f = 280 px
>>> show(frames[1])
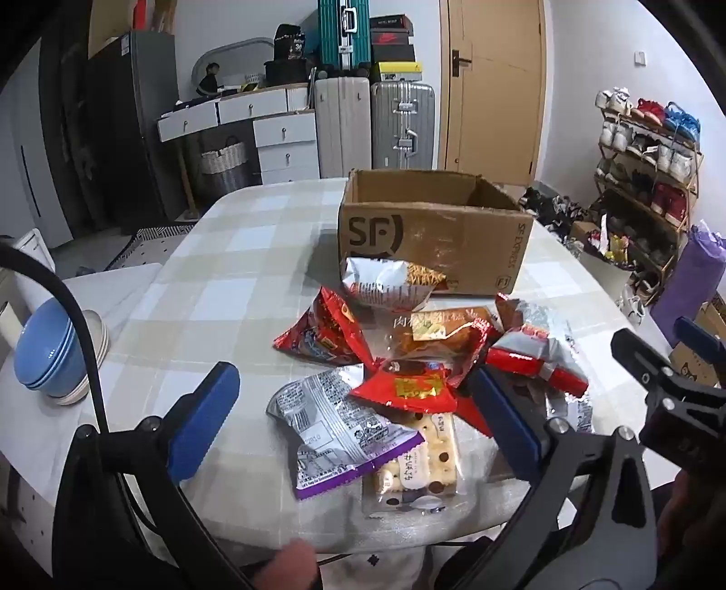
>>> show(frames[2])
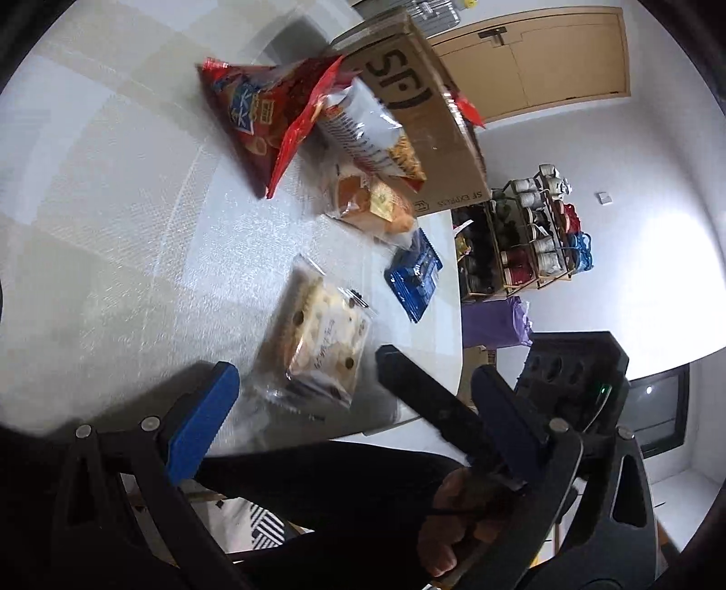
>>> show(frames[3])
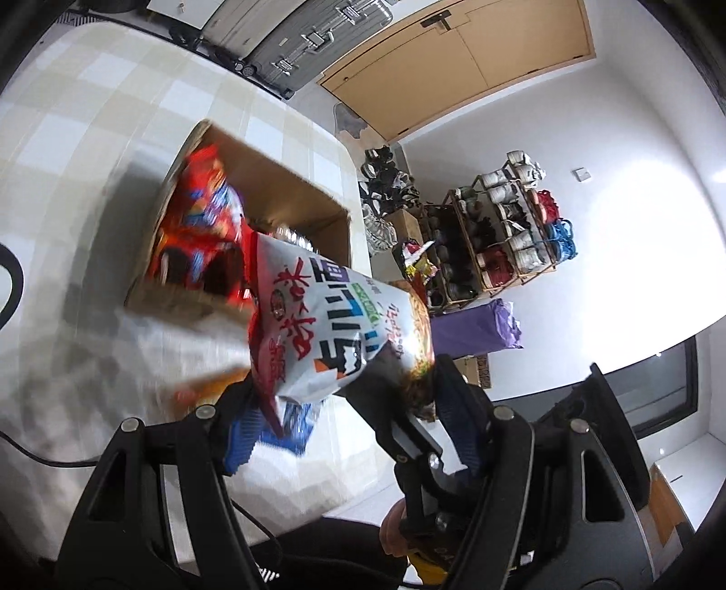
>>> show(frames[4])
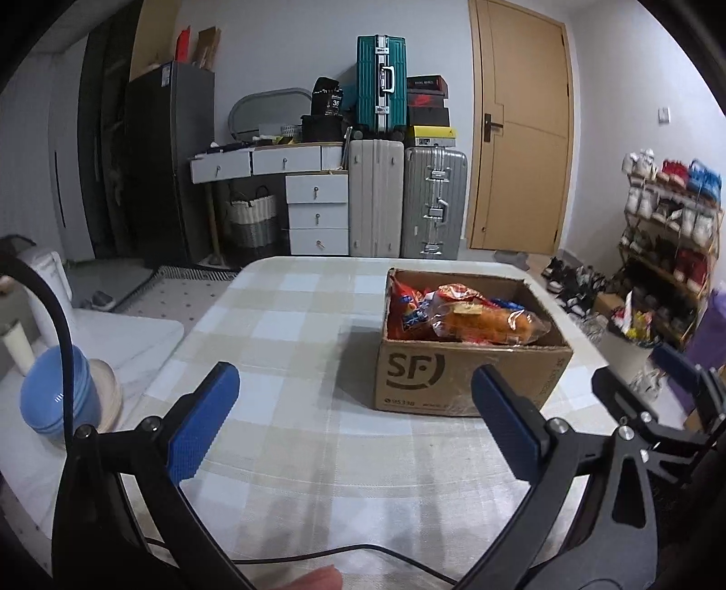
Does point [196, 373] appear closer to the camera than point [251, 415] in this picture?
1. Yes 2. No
2.
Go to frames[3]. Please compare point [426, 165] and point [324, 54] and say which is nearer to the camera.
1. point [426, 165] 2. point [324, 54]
2.
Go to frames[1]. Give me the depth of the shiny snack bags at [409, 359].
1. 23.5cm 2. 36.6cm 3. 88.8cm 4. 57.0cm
1.
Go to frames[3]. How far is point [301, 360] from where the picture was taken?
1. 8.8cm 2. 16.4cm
1.
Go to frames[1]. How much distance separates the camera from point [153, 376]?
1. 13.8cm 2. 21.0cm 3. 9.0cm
2.
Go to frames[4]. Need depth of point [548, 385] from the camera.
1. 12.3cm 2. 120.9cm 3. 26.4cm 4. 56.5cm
3.
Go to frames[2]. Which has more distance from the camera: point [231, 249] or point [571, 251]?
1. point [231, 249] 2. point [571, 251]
2.
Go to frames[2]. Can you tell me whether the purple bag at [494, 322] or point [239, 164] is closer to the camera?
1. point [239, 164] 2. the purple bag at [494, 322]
1.
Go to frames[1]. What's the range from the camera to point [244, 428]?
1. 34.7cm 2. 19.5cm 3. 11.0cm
2.
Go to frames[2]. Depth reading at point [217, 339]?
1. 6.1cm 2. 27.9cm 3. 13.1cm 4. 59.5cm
3.
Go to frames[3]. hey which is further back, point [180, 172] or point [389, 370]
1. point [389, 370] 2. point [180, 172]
2.
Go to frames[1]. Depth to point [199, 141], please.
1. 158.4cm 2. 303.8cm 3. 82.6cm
1.
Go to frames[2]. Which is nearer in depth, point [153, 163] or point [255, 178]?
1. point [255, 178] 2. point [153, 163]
2.
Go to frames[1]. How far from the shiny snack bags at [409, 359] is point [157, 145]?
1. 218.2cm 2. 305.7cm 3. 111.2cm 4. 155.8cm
1.
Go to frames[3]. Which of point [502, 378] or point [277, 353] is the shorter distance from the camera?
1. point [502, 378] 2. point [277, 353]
2.
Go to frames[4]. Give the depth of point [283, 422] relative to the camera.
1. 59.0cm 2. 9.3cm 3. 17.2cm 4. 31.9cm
4.
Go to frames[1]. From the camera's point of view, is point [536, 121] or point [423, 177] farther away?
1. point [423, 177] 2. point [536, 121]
2.
